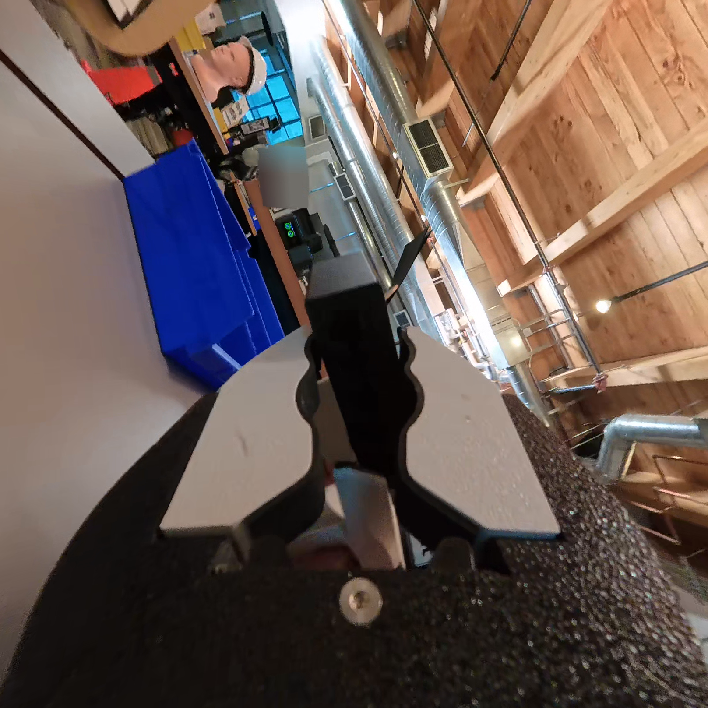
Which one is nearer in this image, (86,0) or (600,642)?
(600,642)

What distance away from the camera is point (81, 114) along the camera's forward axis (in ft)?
1.371

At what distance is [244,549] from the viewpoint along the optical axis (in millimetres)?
63

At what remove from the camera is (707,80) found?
201.6 centimetres

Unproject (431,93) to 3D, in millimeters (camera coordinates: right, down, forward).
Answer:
(918, -3046, 4174)

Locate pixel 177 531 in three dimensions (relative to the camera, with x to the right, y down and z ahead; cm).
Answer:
(-3.1, 3.1, 6.2)

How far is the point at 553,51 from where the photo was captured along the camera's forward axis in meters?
2.564

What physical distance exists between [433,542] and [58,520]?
0.201 m

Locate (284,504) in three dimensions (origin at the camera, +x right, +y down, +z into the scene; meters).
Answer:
(-0.013, 0.029, 0.067)

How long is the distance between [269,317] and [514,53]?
13.338ft

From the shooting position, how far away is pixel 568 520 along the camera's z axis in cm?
6.2

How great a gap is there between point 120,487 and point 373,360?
72mm

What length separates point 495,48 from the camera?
3.414 meters

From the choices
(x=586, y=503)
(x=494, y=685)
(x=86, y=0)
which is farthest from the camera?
(x=86, y=0)

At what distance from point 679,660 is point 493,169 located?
15.128ft

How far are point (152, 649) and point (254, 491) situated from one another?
2.7 cm

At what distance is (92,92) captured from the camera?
48.2cm

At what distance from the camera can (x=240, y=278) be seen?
1.226ft

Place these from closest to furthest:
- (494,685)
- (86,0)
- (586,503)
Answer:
(494,685), (586,503), (86,0)

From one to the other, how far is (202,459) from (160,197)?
465 millimetres

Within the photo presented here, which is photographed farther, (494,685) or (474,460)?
(474,460)

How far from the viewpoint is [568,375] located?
363.2cm
